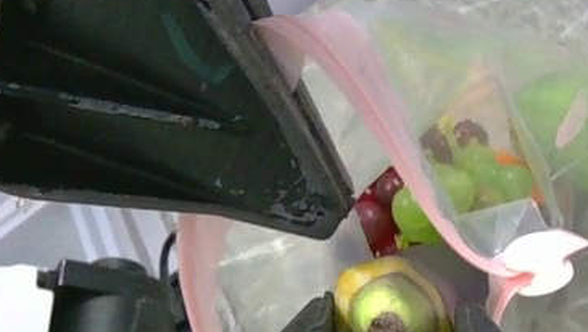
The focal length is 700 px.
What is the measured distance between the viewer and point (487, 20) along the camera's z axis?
0.53m

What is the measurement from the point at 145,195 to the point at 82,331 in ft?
0.74

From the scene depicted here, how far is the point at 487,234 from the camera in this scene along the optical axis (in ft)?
0.56

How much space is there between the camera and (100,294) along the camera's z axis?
1.230 ft

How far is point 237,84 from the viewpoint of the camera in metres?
0.15

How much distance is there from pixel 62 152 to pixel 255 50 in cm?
4.7

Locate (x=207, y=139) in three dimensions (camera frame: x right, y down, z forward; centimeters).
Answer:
(-1.8, -0.5, 15.8)

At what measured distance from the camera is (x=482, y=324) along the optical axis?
0.389 feet

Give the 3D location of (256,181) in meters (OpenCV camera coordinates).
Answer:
(-0.008, 0.004, 0.165)

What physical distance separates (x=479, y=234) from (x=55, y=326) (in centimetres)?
25.7

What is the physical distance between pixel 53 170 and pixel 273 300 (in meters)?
0.35

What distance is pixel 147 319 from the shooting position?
37.8cm

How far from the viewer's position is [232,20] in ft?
0.46

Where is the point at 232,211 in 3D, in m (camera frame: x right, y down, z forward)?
(-0.014, 0.011, 0.171)

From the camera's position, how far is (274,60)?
0.494 ft

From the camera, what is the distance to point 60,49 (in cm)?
14.2
